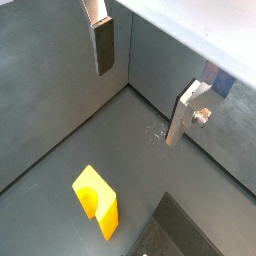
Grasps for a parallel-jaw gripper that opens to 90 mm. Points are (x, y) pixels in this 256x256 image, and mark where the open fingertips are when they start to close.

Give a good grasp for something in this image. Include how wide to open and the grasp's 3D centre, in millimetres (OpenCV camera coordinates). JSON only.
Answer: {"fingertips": [[69, 186], [127, 216]], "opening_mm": 86, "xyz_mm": [-37, 72, 208]}

